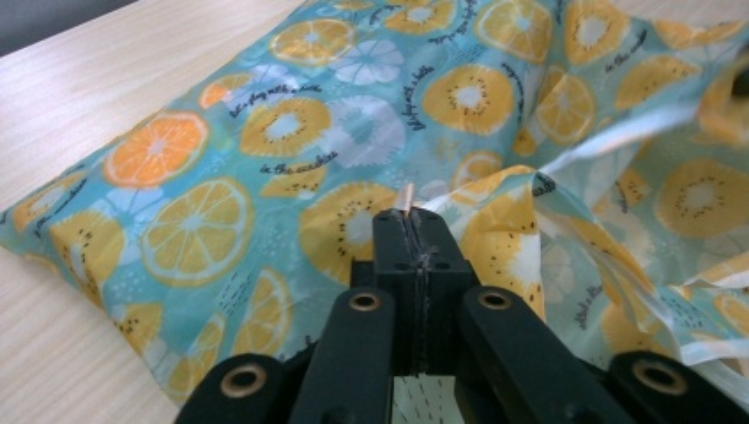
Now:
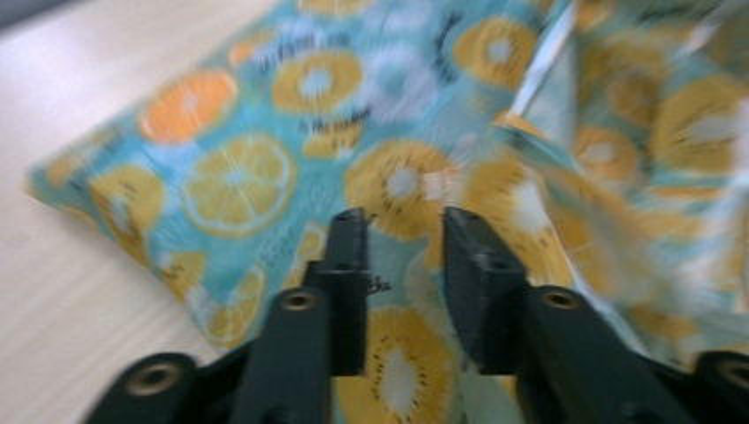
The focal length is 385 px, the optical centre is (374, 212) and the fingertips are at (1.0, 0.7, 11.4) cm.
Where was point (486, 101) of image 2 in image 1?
[457, 144]
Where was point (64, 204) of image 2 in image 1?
[26, 250]
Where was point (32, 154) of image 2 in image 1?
[1, 197]
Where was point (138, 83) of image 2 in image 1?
[112, 121]
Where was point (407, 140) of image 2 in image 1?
[370, 184]
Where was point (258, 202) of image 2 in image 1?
[216, 248]
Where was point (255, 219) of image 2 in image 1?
[213, 266]
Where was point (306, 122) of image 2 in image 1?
[270, 166]
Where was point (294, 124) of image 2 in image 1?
[257, 168]
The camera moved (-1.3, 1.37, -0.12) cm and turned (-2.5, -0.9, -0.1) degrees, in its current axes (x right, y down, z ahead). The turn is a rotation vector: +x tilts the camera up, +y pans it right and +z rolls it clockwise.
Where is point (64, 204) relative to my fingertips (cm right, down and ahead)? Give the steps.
Match in image 1: (26, 250)
Lens distortion: small
Without the rotation = (26, 250) rotated by (2.5, 0.9, 0.1) degrees = (38, 232)
Parallax in y = 232 - 204 = 28 px
Pixels from centre = 232 - 212 = 20 px
Depth = (focal length · move down - pixels from centre · move ahead) / parallax = (385 · 1.37 - 20 · (-0.12)) / 28 = (527.45 - (-2.4)) / 28 = 529.85 / 28 = 18.9 cm
Right of the camera ≈ -15.4 cm
Down from the camera ≈ -0.4 cm
From the fingertips = (right, down, depth) - fingertips = (-15.4, -0.4, 18.9) - (1.0, 0.7, 11.4) = (-16.4, -1.1, 7.5) cm
Between the fingers? no
